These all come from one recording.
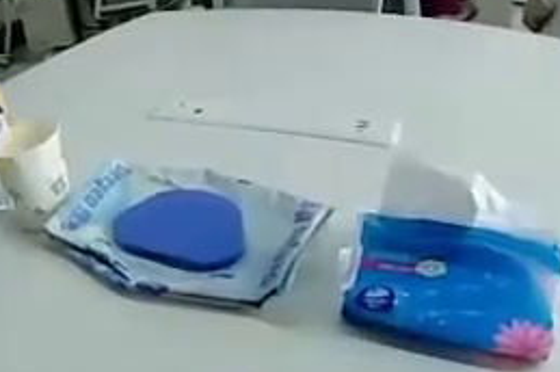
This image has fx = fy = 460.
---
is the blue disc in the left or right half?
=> left
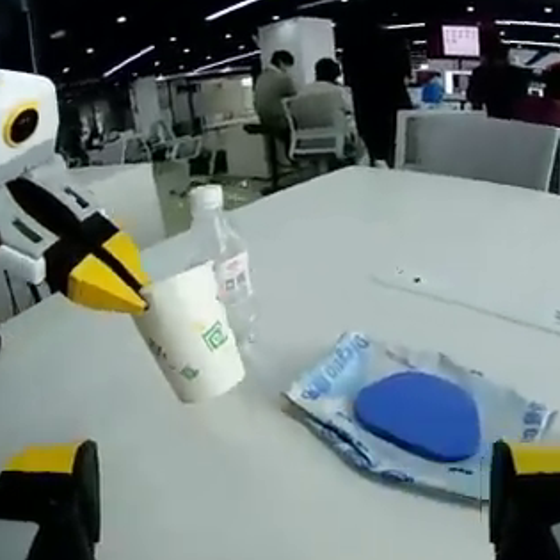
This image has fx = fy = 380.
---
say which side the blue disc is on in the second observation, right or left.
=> right
